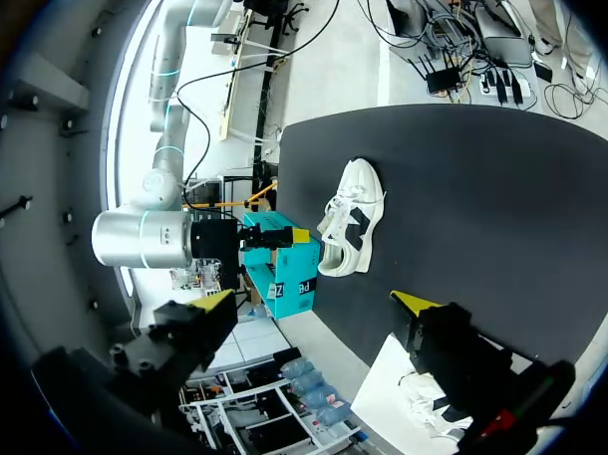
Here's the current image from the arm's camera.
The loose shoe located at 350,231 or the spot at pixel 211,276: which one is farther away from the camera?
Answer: Looks like the spot at pixel 211,276.
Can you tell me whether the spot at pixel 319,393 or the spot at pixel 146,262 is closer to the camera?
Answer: The spot at pixel 146,262.
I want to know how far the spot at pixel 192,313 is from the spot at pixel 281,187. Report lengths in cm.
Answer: That's roughly 88.3 cm.
